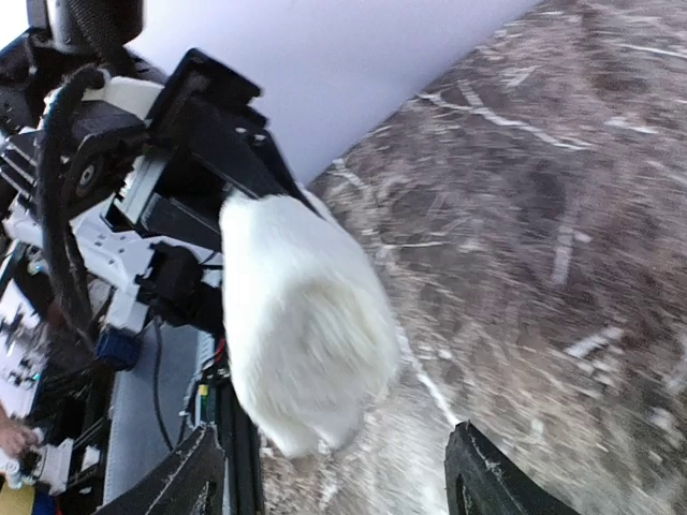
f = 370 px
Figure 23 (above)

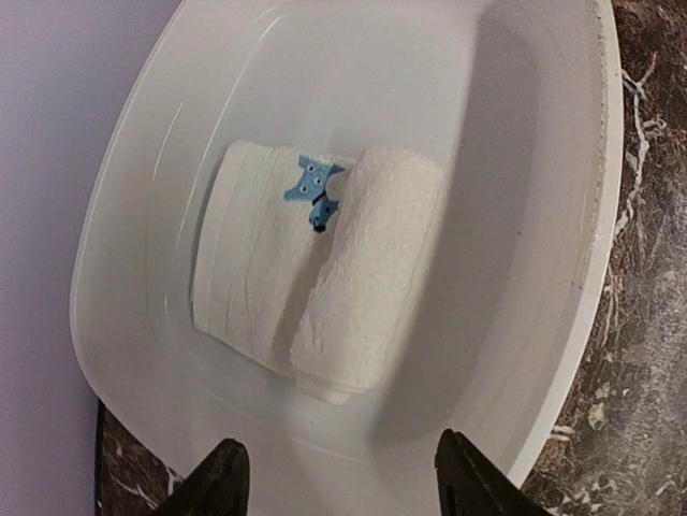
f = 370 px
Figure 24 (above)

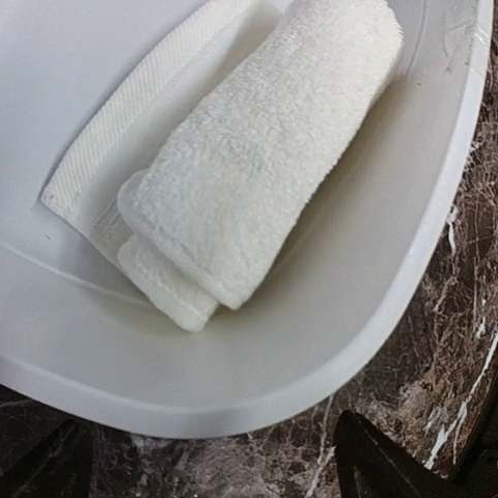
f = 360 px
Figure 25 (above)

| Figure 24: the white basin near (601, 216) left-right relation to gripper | Right. |
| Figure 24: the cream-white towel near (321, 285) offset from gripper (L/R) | 0.009 meters left. |
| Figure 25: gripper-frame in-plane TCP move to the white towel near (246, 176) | 0.009 meters right, 0.066 meters up. |
